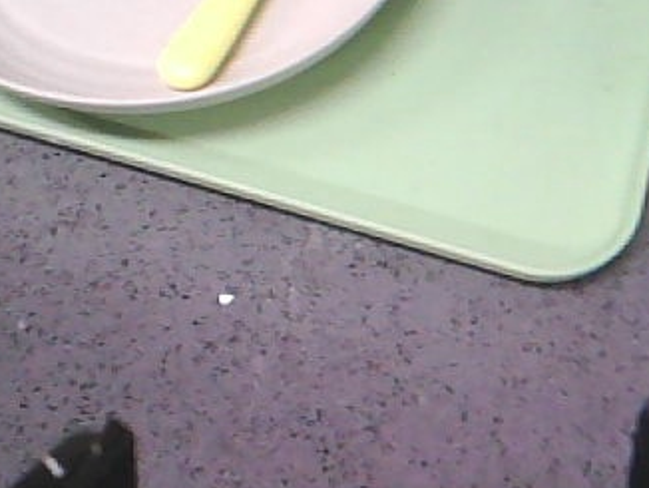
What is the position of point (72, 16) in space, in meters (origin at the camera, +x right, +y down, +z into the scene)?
(-0.100, -0.090, 0.393)

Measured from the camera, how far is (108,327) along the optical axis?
34.2cm

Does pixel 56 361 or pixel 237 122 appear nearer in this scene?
pixel 56 361

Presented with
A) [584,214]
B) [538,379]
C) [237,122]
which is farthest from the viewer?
[237,122]

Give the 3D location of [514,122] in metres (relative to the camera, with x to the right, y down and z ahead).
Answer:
(0.072, -0.046, 0.367)

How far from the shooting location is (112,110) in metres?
0.347

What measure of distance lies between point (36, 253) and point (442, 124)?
6.14 inches

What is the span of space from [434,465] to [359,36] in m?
0.171

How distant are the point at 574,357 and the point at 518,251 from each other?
0.134 feet

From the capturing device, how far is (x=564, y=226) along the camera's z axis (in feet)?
1.140

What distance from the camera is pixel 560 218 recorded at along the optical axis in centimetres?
34.9

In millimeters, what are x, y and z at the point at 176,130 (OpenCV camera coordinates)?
(-56, -43, 372)

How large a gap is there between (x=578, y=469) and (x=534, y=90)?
0.144 metres

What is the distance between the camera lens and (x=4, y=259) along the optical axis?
35.5 centimetres

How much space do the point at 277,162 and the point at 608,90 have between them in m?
0.129

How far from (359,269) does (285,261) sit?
2.6cm

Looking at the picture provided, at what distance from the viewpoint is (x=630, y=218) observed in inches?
13.26

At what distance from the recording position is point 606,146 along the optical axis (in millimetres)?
361

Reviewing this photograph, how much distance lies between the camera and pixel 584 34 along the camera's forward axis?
383mm

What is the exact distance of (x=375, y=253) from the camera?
34.9cm

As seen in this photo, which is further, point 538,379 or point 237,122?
point 237,122

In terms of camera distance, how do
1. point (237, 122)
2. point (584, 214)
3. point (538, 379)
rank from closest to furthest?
point (538, 379), point (584, 214), point (237, 122)
